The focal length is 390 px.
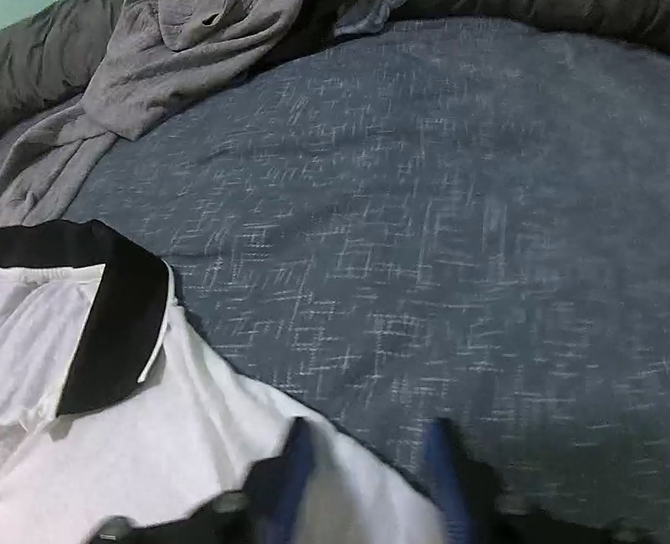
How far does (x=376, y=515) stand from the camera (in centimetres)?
10.0

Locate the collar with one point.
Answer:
(116, 325)

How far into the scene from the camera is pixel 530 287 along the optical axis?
0.501 ft

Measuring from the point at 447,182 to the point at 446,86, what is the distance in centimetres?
12.6

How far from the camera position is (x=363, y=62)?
0.329 meters

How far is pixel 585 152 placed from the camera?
207mm

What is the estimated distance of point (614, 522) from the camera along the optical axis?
0.086 metres

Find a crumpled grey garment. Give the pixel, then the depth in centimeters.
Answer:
(199, 18), 36.7 centimeters

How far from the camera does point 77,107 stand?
36.7 cm

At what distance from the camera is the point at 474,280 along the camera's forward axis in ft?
0.526

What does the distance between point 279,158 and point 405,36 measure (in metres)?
0.235

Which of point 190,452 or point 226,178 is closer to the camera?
point 190,452

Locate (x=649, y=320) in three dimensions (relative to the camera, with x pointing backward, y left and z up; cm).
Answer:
(-13.0, -13.6, -1.6)

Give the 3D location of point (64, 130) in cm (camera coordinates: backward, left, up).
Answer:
(-36.1, 31.9, 17.7)

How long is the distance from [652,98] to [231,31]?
417mm

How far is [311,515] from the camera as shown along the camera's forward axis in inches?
4.06

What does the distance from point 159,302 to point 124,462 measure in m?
0.075

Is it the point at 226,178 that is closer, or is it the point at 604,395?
the point at 604,395

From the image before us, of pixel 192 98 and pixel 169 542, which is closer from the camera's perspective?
pixel 169 542
